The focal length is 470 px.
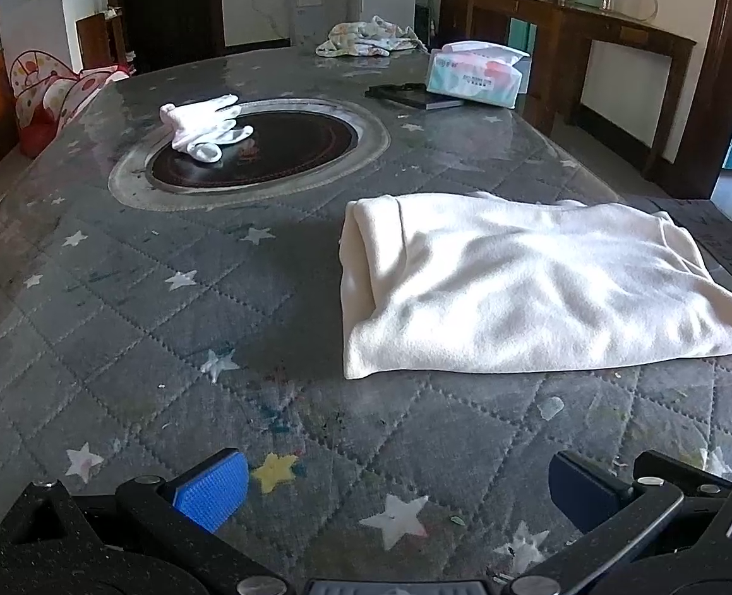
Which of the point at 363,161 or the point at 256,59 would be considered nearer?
the point at 363,161

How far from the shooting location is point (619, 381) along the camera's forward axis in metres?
0.24

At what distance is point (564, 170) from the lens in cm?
44.1

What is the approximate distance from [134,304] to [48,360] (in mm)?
71

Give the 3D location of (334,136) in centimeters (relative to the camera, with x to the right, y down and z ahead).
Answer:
(-3.7, -18.2, 50.7)

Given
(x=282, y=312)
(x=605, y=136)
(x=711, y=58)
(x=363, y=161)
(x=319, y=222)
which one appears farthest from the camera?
(x=605, y=136)

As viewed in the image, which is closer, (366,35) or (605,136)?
(366,35)

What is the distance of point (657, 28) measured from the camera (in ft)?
4.87

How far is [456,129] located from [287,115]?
0.708ft

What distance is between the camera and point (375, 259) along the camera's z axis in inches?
10.93

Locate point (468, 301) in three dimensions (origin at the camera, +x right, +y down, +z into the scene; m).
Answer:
(0.054, 0.002, 0.245)

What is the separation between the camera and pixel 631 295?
255 mm

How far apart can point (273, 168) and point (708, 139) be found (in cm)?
216.6

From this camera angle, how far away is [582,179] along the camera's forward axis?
16.90 inches

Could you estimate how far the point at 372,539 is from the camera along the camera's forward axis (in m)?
0.17

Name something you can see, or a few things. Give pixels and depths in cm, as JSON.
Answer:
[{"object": "tissue pack", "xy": [475, 73], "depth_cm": 55.3}, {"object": "dark round inset", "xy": [264, 149], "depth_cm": 48.6}, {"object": "grey star-patterned quilted table", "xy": [100, 300], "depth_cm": 29.4}, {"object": "cream-white garment", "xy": [529, 288], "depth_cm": 25.5}]

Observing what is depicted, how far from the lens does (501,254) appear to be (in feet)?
0.93
